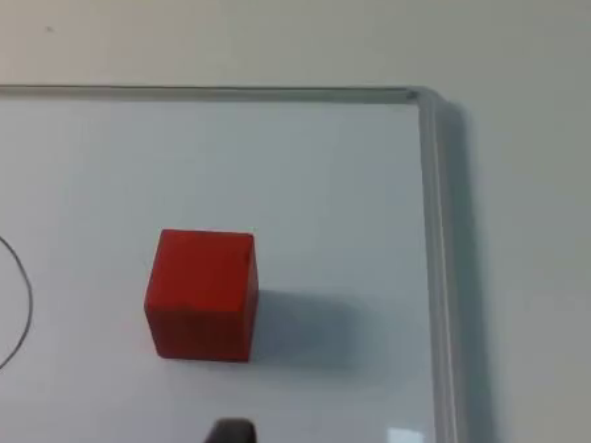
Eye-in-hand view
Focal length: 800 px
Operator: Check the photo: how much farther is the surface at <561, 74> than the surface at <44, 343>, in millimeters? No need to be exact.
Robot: About 151 millimeters
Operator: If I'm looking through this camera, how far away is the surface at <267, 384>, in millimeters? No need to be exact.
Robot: About 422 millimeters
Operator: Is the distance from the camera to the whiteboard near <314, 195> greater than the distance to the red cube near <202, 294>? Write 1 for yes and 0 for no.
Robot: 1
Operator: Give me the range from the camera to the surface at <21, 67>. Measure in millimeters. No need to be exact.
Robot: About 632 millimeters
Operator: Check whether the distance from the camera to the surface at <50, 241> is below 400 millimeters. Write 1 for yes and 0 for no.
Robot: 0
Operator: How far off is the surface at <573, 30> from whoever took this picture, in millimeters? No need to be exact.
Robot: About 634 millimeters
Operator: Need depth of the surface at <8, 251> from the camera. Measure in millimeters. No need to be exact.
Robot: About 495 millimeters
